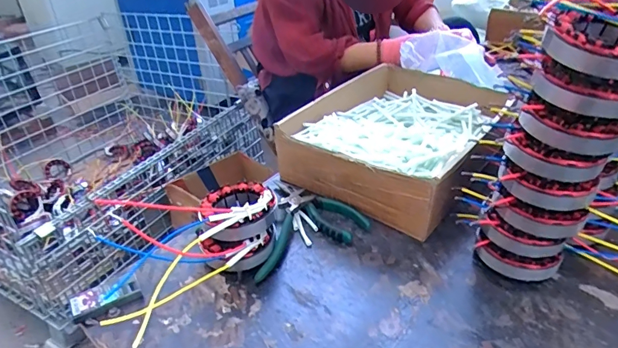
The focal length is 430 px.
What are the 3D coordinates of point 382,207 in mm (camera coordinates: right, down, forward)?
(90, 41, 523)

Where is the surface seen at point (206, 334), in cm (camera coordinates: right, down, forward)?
(-9.9, 15.5, 41.4)

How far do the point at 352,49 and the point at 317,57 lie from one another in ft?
0.327

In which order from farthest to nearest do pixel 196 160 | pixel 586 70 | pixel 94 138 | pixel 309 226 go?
pixel 94 138
pixel 196 160
pixel 309 226
pixel 586 70

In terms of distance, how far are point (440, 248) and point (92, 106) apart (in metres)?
1.590

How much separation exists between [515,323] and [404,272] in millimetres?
117

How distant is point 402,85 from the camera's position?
0.793m

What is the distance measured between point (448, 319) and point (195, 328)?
0.818ft

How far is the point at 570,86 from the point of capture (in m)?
0.347

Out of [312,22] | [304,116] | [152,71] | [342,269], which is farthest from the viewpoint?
[152,71]

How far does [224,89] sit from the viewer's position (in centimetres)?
140.5

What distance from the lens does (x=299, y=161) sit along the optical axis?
58.0 centimetres

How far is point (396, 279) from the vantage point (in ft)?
1.530

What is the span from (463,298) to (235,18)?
1.068 metres

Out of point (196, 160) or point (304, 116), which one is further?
point (196, 160)

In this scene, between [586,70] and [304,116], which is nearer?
[586,70]

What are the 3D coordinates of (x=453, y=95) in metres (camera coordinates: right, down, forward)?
(0.250, -0.135, 0.740)

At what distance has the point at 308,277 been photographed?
18.64 inches

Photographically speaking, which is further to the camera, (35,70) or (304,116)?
(35,70)

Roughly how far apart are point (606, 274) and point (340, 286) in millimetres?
289

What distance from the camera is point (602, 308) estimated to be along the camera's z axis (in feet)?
1.408

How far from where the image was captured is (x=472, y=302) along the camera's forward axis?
1.436 ft

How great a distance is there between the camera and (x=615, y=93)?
0.338 m
